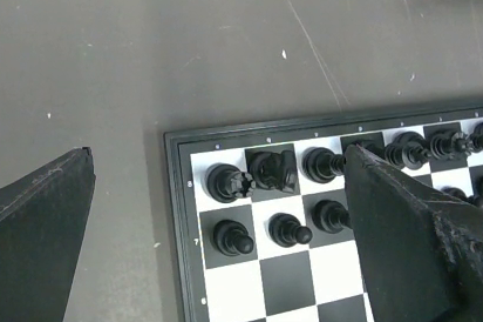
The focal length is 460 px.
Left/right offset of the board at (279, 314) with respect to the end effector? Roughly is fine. Right 4 centimeters
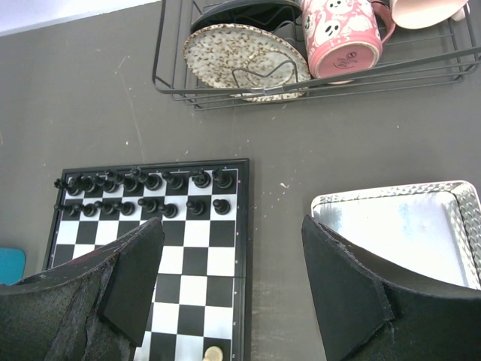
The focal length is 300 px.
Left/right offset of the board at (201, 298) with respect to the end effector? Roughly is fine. Left 5 centimeters
